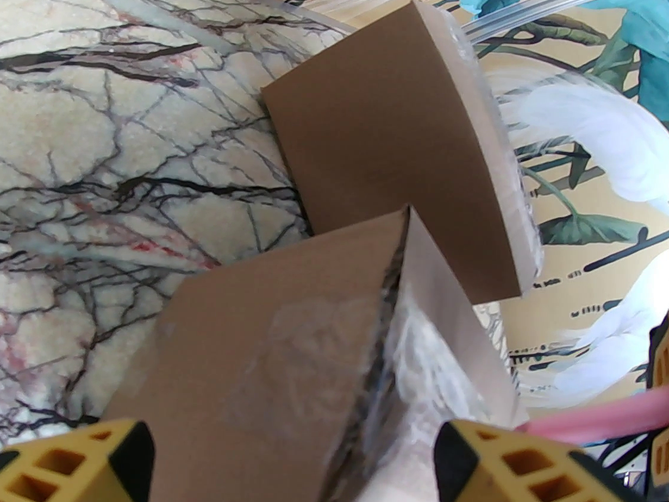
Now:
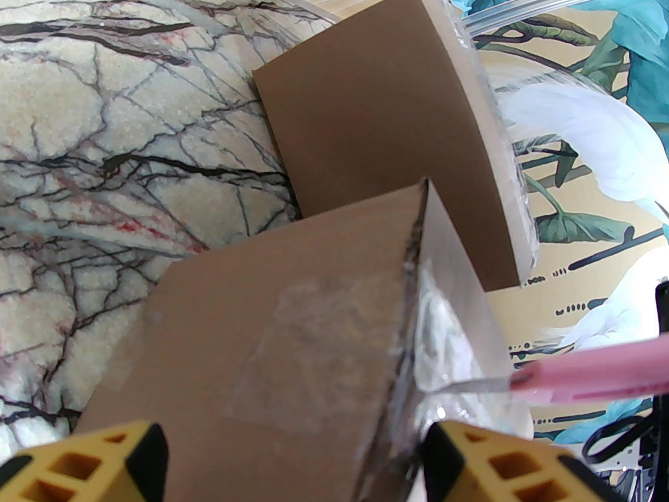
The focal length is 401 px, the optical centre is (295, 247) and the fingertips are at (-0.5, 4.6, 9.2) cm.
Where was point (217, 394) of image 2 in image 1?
[216, 402]
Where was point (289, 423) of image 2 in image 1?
[273, 430]
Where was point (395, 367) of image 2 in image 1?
[364, 384]
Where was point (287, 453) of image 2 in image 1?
[269, 456]
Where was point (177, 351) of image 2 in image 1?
[187, 363]
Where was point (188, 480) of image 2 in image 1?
[188, 479]
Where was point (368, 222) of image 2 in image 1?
[356, 250]
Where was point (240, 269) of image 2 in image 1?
[244, 289]
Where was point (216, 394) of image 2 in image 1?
[215, 402]
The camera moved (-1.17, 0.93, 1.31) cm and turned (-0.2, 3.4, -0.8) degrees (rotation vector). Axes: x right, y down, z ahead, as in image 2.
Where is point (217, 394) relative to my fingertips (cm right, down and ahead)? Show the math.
Same point in image 1: (216, 402)
Lens distortion: small
Without the rotation = (216, 402) rotated by (0.2, -3.4, 0.8) degrees = (189, 401)
Shift in x = 189 − 217 = -28 px
Pixels from centre = 189 − 295 = -106 px
Depth = (focal length × move right − pixels from centre × move ahead) / shift = (401 × (-1.17) − (-106) × 1.31) / (-28) = (-469.17 − (-138.86)) / (-28) = -330.31 / (-28) = 11.8 cm
Right of the camera ≈ -2.5 cm
Down from the camera ≈ 4.6 cm
Offset = (right, down, depth) − fingertips = (-2.5, 4.6, 11.8) − (-0.5, 4.6, 9.2) = (-2.0, 0.0, 2.6) cm
Between the fingers? no
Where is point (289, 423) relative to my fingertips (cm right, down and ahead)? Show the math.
Same point in image 1: (273, 430)
Lens distortion: small
Without the rotation = (273, 430) rotated by (0.2, -3.4, 0.8) degrees = (247, 429)
Shift in x = 247 − 289 = -42 px
Pixels from centre = 247 − 295 = -48 px
Depth = (focal length × move right − pixels from centre × move ahead) / shift = (401 × (-1.17) − (-48) × 1.31) / (-42) = (-469.17 − (-62.88)) / (-42) = -406.29 / (-42) = 9.7 cm
Right of the camera ≈ -0.2 cm
Down from the camera ≈ 4.6 cm
Offset = (right, down, depth) − fingertips = (-0.2, 4.6, 9.7) − (-0.5, 4.6, 9.2) = (0.3, 0.0, 0.5) cm
Between the fingers? yes
